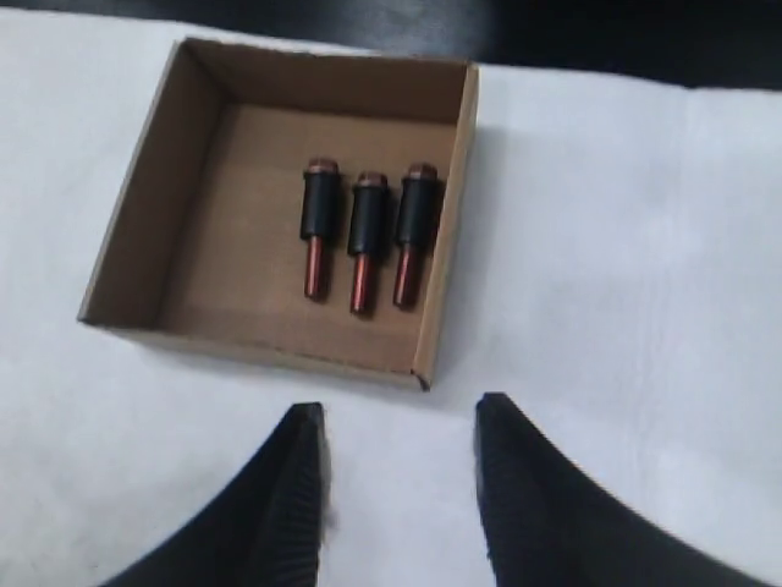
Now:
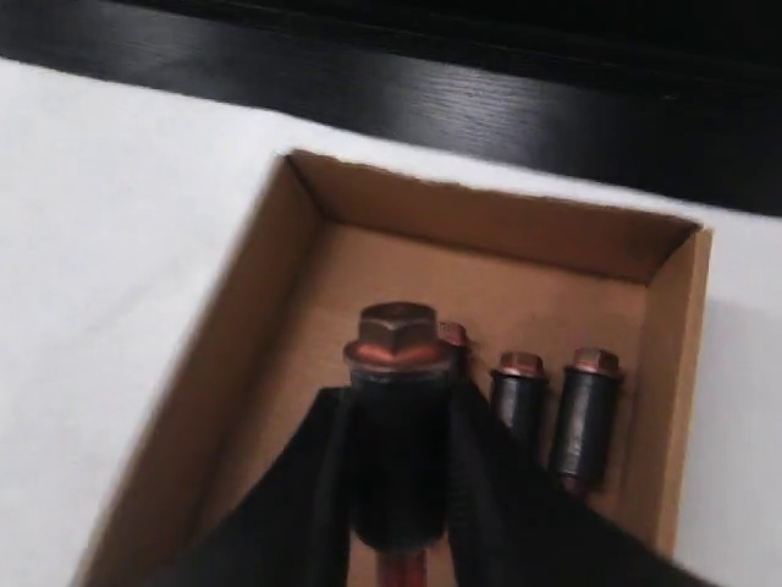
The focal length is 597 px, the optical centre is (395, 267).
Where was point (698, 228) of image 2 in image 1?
[467, 65]
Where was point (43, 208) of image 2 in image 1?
out of view
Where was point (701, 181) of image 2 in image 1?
[507, 46]
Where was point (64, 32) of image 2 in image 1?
out of view
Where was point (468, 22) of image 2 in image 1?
out of view
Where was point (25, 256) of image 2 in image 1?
out of view
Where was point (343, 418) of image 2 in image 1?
on the gripper
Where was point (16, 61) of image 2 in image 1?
out of view
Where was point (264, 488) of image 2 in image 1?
on the gripper
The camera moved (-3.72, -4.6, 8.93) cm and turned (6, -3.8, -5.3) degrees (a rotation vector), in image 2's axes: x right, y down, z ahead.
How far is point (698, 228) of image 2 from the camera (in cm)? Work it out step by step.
Match in image 1: (467, 65)
Lens distortion: small
With the camera's turn undone = (467, 65) rotated by (-6, 3.8, 5.3) degrees = (520, 140)
Parallax in x = 520 - 698 = -178 px
Pixels from centre = 520 - 395 = 125 px
Depth = (focal length × move right - pixels from centre × move ahead) / parallax = (597 × (-3.72) - 125 × 8.93) / (-178) = (-2220.84 - 1116.25) / (-178) = -3337.09 / (-178) = 18.7 cm
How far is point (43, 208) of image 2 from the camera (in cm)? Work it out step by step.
Match in image 1: out of view, so can't triangulate
Depth ≈ 30.4 cm
